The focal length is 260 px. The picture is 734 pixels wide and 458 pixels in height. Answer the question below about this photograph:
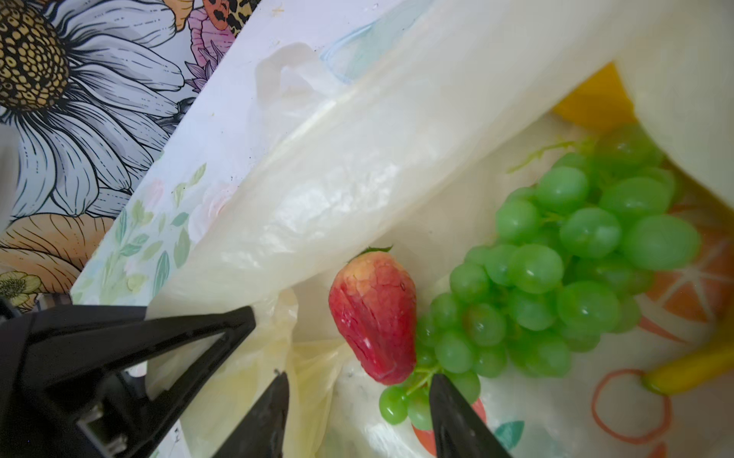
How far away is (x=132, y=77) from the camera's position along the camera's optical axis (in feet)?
1.14

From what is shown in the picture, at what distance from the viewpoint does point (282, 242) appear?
94 mm

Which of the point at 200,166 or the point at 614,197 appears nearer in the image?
the point at 614,197

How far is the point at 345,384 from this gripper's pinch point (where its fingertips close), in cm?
9.4

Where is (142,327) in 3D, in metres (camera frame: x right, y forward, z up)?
(-0.091, 0.108, -0.033)

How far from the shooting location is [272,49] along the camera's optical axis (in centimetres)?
31.2

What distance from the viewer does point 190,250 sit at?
27.9 cm

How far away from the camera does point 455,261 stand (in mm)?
171

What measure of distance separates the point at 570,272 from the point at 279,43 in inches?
14.24

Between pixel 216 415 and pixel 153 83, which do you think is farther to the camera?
pixel 153 83

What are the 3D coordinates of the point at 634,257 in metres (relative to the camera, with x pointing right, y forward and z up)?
(0.098, 0.092, -0.005)

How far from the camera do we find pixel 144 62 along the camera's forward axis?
0.35 metres

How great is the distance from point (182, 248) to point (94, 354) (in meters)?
0.22

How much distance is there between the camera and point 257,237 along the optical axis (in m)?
0.10

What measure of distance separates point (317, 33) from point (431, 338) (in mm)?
317

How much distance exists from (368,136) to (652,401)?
0.17 meters

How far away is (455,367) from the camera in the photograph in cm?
12.2

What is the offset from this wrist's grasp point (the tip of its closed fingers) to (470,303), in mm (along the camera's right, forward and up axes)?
(55, 30, 23)

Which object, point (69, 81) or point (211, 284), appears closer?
point (211, 284)

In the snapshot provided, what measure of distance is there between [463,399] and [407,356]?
0.181 ft

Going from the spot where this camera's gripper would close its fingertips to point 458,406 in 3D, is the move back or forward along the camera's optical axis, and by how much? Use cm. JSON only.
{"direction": "back", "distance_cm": 2.0}

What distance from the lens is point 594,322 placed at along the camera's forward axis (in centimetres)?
9.4

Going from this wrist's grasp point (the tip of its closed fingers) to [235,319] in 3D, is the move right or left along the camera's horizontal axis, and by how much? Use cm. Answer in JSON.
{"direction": "left", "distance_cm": 6.3}

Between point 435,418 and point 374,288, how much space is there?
61 mm

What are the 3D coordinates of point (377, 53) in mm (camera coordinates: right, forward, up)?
(17, 244, 168)

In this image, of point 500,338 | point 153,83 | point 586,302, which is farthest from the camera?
point 153,83

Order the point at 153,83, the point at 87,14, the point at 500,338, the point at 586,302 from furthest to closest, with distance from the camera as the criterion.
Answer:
the point at 153,83, the point at 87,14, the point at 500,338, the point at 586,302
